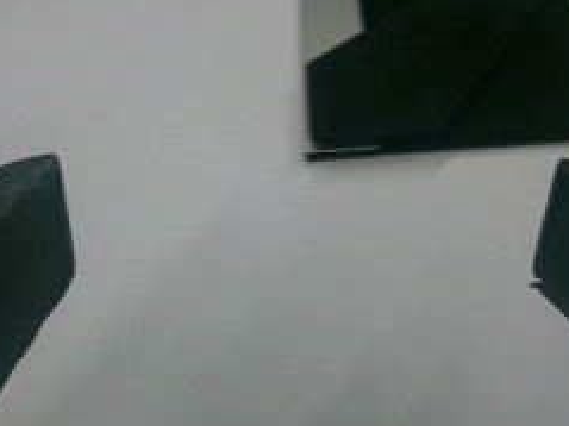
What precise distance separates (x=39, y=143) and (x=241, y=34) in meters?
0.12

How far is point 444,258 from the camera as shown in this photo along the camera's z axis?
0.18 metres

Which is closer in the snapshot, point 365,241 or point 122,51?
point 365,241

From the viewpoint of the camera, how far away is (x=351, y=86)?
23.3 cm

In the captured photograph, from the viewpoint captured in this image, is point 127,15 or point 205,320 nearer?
point 205,320

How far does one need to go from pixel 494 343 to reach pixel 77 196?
0.17 meters

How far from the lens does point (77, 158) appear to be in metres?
0.23

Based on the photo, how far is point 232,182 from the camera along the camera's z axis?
0.687 feet

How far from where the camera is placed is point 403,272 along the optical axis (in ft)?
0.57

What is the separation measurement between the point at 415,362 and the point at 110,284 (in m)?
0.11

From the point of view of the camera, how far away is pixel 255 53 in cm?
26.1

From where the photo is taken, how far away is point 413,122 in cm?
21.4

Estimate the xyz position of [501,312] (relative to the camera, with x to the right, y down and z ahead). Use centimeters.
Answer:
(6.7, 3.1, 16.3)

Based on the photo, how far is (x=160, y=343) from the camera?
0.17m

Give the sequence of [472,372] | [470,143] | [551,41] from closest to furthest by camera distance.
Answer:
[472,372] → [470,143] → [551,41]

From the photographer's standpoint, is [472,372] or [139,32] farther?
[139,32]

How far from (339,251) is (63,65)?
0.19 m

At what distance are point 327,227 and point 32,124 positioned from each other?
158 millimetres

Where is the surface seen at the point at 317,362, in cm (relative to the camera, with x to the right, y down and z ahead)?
(1.0, 4.6, 15.9)

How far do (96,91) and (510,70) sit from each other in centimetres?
19.7

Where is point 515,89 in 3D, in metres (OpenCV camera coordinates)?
(0.097, -0.052, 0.219)

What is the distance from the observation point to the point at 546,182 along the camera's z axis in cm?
19.1

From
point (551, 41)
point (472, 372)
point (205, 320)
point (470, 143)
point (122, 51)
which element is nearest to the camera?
point (472, 372)
